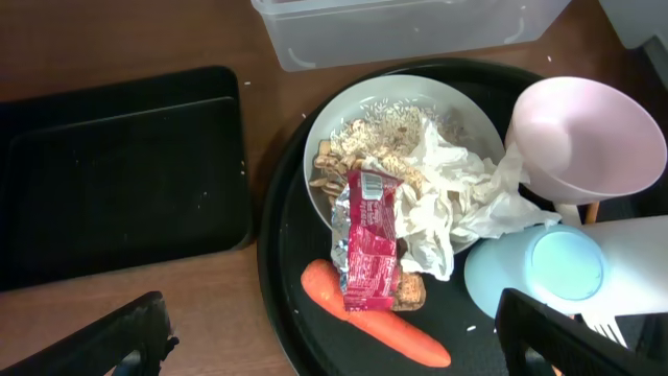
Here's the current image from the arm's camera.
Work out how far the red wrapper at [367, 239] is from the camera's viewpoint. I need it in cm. 24.5
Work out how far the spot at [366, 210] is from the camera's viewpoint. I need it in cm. 25.0
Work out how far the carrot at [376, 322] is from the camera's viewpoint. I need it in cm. 26.4
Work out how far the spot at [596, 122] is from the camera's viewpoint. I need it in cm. 30.6
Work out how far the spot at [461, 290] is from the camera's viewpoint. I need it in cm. 29.1
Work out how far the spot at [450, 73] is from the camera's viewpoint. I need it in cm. 34.6
